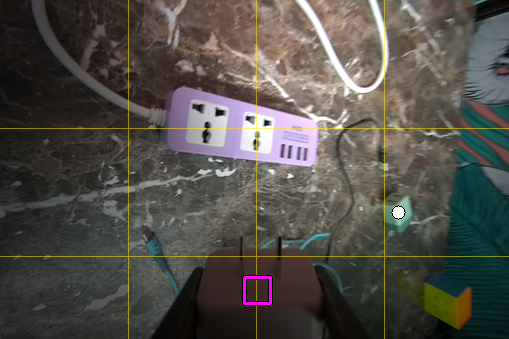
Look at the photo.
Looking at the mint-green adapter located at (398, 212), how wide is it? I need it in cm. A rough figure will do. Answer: 5
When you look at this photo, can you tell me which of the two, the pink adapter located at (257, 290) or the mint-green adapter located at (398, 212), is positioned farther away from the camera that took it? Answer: mint-green adapter
